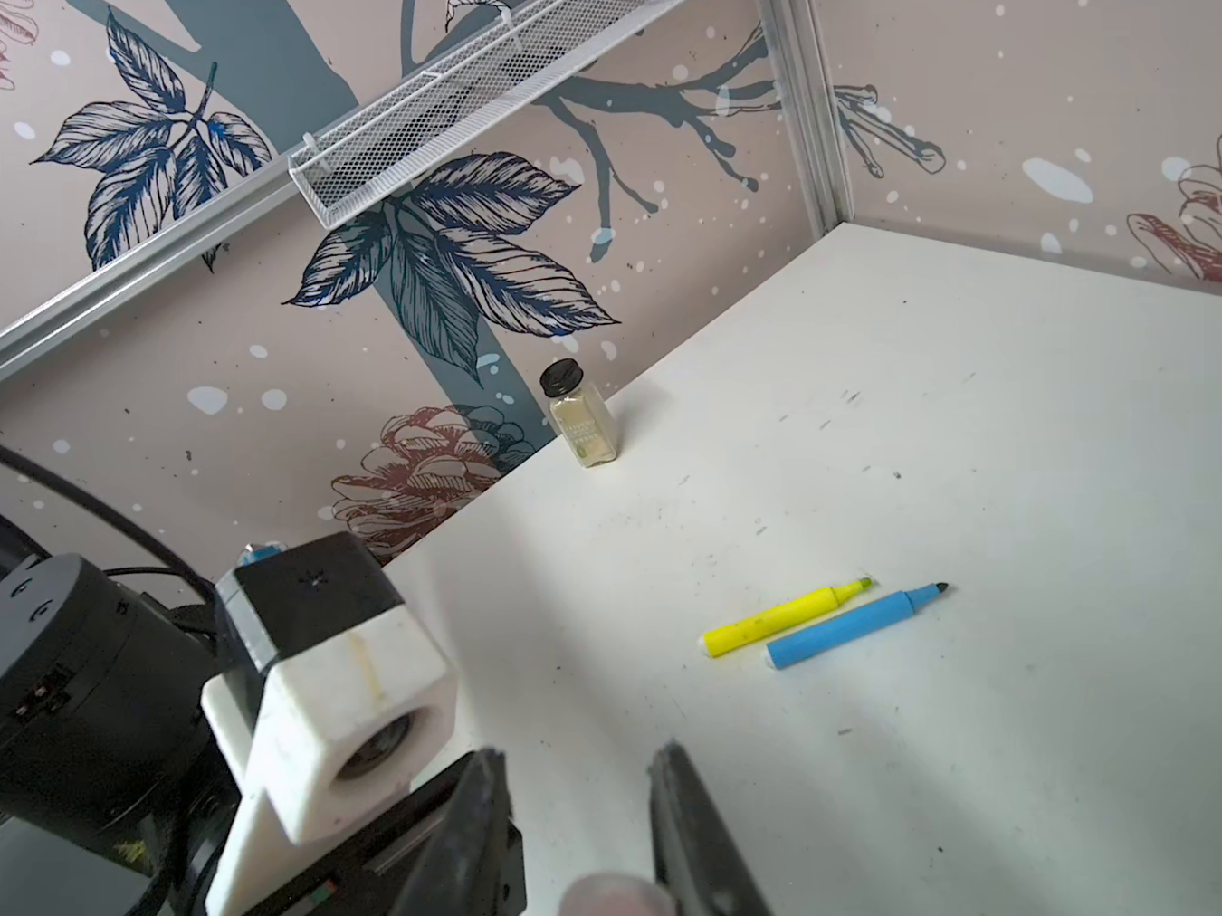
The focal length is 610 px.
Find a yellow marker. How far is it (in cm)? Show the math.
Position in the image: (783, 617)
Edge pixels: (702, 648), (874, 582)
Span in pixels = √((874 - 702)² + (648 - 582)²) = 184 px
Actual span ≈ 12.4 cm
Distance = focal length · actual span / span in pixels = 610 · 12.4 / 184 = 41.1 cm
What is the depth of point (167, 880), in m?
0.18
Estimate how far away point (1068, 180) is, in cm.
54.6
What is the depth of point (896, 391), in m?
0.53
